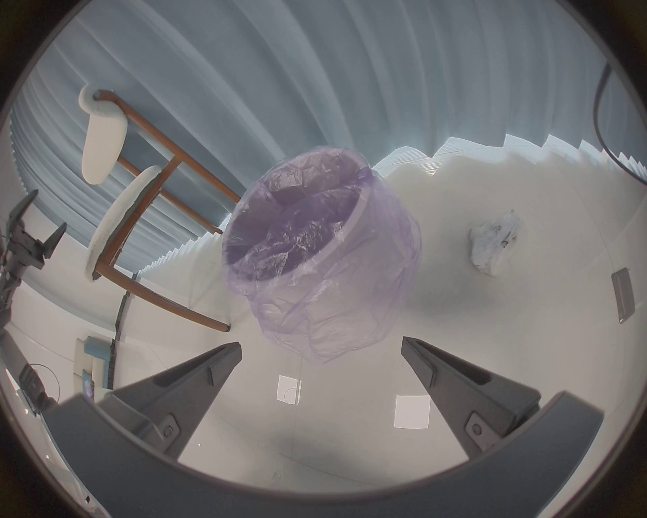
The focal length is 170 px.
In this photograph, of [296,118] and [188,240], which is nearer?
[296,118]

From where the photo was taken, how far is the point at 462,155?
0.394m

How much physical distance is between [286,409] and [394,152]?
0.769m

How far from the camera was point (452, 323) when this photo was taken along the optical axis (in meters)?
0.256

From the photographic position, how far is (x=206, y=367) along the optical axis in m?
0.058

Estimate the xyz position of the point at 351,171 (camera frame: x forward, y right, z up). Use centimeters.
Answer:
(21.9, 3.8, 11.8)

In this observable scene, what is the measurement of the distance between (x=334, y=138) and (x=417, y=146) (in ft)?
0.829

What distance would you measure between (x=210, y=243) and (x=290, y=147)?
0.709 metres

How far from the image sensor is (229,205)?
72.0 centimetres

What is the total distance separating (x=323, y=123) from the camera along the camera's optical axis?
439 mm

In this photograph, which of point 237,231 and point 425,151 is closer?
point 237,231

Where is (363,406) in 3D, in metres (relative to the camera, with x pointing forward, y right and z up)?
(0.256, 0.074, -0.267)

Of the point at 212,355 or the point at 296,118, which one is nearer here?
the point at 212,355

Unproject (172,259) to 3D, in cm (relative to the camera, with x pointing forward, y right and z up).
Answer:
(113.2, -120.8, 0.1)

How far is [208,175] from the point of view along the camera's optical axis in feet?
1.550

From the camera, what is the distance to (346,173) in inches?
8.89

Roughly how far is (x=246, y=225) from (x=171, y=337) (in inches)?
34.12

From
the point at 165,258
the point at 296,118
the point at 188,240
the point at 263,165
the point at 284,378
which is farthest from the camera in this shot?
the point at 165,258

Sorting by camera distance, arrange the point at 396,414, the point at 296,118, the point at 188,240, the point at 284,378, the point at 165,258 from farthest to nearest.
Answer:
the point at 165,258 > the point at 188,240 > the point at 296,118 > the point at 284,378 > the point at 396,414

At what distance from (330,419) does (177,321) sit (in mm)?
847

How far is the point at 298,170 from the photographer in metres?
0.265

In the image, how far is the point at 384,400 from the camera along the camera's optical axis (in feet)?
0.808

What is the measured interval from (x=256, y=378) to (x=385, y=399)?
1.026ft
